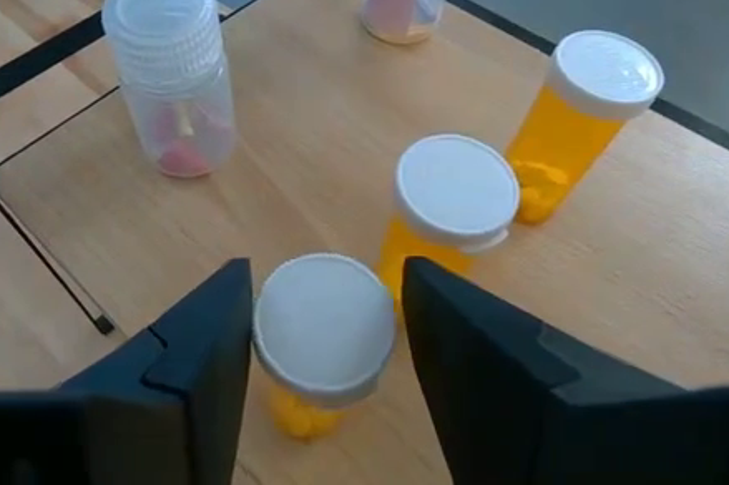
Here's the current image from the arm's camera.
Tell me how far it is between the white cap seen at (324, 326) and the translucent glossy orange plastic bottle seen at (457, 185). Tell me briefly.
Best guess: 4 centimetres.
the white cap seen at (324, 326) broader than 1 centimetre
Yes.
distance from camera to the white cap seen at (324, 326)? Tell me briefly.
The camera is 9 centimetres from the white cap seen at (324, 326).
